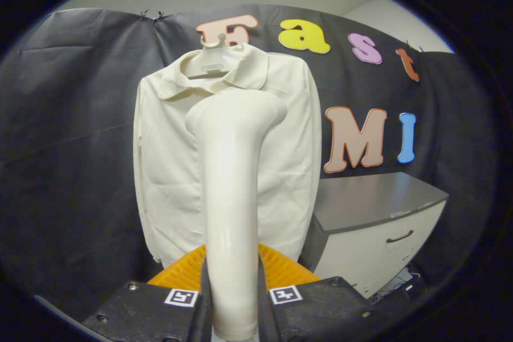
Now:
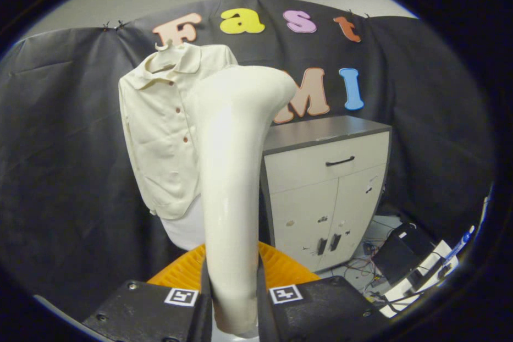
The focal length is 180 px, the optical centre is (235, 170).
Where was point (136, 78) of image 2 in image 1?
[163, 82]
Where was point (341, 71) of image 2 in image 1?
[401, 116]
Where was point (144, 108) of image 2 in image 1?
[167, 131]
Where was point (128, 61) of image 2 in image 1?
[160, 60]
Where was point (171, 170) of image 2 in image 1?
[191, 227]
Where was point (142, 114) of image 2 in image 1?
[162, 139]
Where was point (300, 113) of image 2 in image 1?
[354, 163]
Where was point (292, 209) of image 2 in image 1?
hidden
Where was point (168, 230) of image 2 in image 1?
hidden
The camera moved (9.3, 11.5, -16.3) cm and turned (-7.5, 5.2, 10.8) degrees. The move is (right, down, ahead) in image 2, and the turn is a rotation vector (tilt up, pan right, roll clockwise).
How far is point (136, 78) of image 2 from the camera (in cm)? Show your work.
Same point in image 1: (163, 82)
Lens distortion: too large to triangulate
Depth ≈ 43.8 cm
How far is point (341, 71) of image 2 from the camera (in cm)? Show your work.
Same point in image 1: (401, 116)
Lens distortion: too large to triangulate
Depth ≈ 73.6 cm
